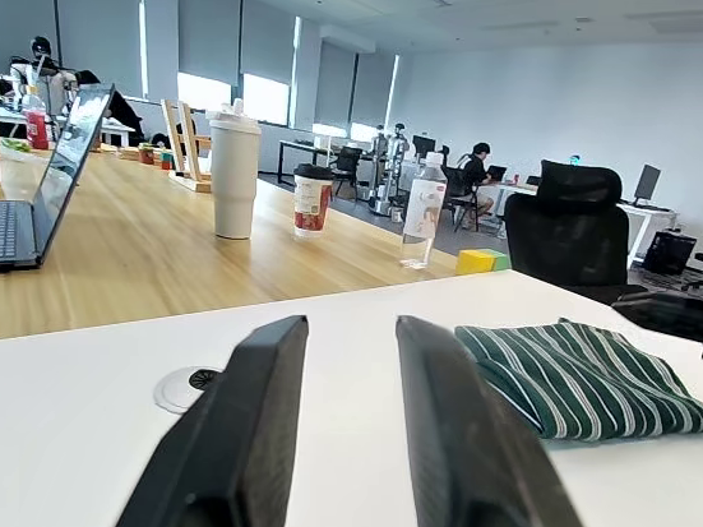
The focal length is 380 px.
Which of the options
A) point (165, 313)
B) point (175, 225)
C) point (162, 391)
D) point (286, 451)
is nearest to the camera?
point (286, 451)

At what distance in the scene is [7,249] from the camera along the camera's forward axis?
0.424 metres

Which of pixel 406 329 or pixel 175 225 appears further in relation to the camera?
pixel 175 225

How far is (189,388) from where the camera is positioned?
27.9 centimetres

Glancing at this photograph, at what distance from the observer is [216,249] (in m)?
0.603

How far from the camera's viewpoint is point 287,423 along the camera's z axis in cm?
7.4

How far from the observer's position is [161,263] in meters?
0.499

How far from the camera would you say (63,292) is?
38.6 cm

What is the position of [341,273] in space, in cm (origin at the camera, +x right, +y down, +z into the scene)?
(-1.7, 1.7, 61.6)

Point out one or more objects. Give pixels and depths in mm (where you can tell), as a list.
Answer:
- tall pale tumbler (232, 171): 628 mm
- wooden tabletop (151, 253): 527 mm
- paper cup (311, 199): 754 mm
- clear bottle (425, 209)

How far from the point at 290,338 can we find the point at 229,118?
603 millimetres

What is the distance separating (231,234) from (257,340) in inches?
24.41

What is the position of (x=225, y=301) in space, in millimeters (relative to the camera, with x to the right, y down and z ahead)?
(-144, 44, 434)

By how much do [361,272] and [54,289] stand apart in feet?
1.347

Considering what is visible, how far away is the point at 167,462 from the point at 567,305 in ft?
2.252

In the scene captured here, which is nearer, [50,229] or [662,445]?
[662,445]

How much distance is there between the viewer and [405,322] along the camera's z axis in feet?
0.285

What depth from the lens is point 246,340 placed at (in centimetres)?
7.7
